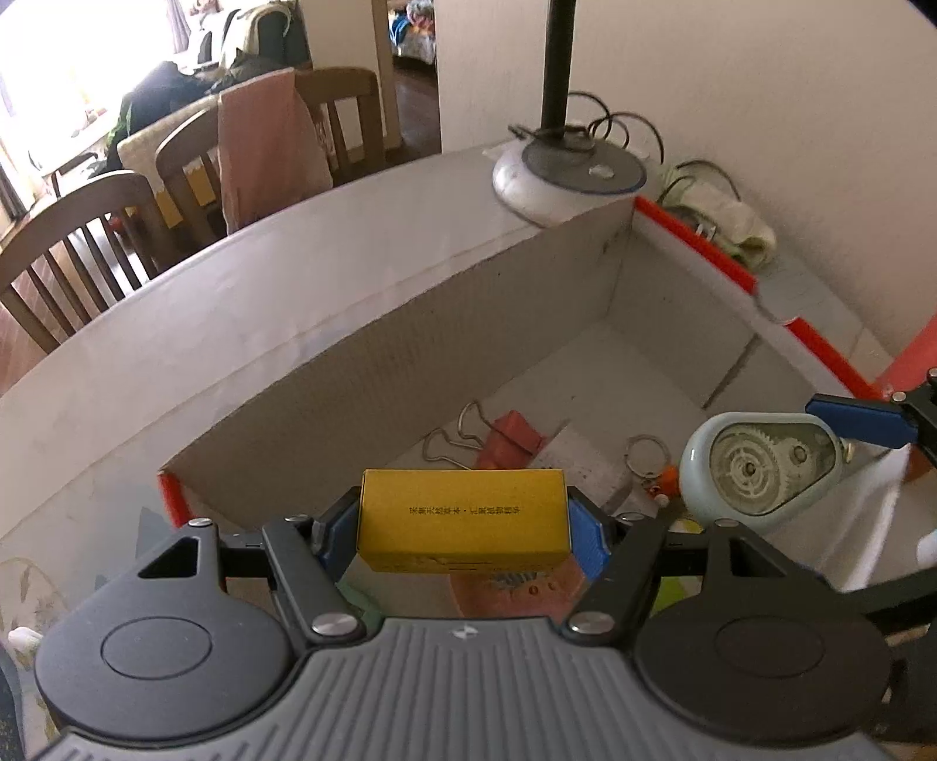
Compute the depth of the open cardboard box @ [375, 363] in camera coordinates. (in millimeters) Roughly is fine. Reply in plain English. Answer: Relative to the camera, the open cardboard box @ [375, 363] sits at a depth of 186 mm.
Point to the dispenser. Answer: [762, 466]
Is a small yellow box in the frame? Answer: yes
